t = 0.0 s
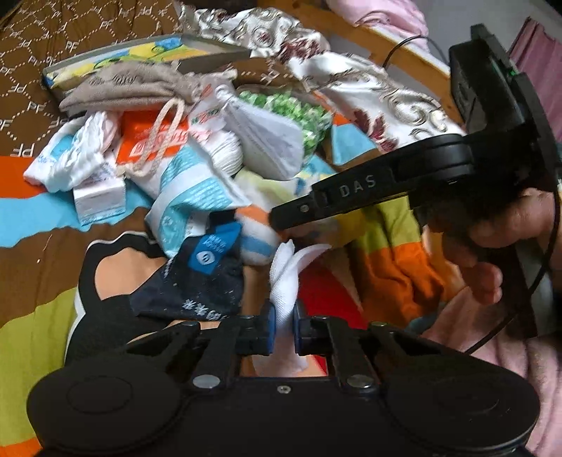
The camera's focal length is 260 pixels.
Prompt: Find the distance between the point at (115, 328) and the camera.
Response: 0.139 m.

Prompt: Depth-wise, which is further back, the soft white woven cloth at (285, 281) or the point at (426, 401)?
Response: The soft white woven cloth at (285, 281).

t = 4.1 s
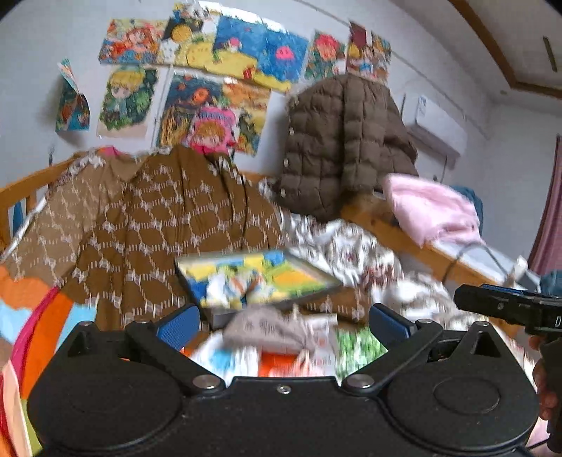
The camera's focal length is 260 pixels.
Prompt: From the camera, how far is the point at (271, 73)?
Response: 1.198 m.

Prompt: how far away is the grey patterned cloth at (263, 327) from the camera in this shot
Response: 0.384 m.

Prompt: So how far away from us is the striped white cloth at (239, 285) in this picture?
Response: 0.528 m.

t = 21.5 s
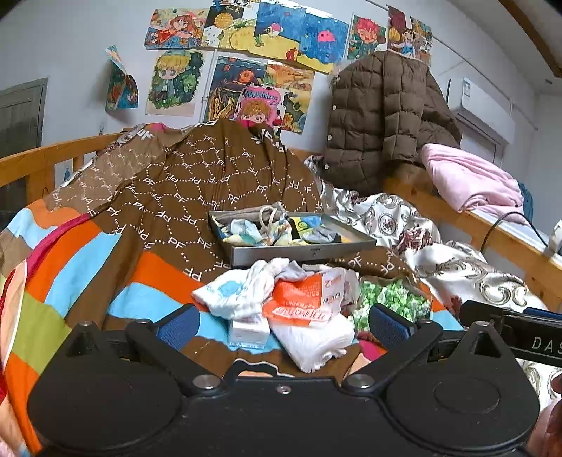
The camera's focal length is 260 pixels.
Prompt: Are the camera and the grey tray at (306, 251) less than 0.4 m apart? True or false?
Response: False.

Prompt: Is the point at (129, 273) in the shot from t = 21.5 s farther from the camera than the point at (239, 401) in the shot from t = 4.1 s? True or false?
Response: True.

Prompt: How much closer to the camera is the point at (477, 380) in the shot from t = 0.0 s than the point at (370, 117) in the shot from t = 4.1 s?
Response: 0.854 m.

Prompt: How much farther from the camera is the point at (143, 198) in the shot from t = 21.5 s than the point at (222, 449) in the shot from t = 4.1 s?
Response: 0.506 m.

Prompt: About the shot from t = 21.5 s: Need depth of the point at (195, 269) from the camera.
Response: 0.442 m.

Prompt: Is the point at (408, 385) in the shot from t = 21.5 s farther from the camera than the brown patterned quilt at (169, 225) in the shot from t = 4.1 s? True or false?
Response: False.

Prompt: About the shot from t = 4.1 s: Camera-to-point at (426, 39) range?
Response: 1.475 m.

